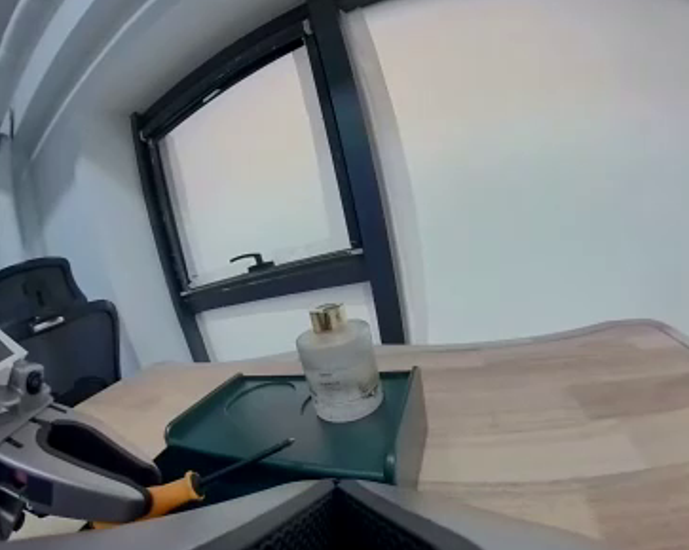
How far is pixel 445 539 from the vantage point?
5.3cm

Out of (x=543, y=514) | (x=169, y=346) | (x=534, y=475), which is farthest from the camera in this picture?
(x=169, y=346)

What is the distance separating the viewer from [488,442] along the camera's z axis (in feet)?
0.77

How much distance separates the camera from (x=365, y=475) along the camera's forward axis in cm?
15.3

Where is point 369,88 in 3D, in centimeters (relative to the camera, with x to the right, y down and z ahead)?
(7.1, -56.0, 81.3)

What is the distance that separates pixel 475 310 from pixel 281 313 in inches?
25.68

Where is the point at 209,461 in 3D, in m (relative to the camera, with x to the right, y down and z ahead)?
(-0.120, 0.158, 0.202)

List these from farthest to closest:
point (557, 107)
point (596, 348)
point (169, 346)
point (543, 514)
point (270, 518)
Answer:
point (169, 346)
point (557, 107)
point (596, 348)
point (543, 514)
point (270, 518)

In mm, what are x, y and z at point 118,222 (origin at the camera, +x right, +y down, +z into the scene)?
(-856, -234, 954)

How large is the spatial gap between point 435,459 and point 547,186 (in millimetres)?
794

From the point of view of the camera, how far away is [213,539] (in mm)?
49

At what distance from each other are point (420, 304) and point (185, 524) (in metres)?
0.87

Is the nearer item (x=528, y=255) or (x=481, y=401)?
(x=481, y=401)

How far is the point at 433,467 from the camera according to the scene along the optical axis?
221mm

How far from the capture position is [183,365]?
29.06 inches

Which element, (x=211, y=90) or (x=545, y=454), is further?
(x=211, y=90)

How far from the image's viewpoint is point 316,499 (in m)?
0.08

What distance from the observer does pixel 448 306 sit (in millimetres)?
848

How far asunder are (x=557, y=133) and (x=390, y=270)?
0.61m

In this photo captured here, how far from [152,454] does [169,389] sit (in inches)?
10.80

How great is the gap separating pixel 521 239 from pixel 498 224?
78 millimetres

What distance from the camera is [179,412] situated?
0.44m

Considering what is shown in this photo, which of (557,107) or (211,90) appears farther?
(211,90)
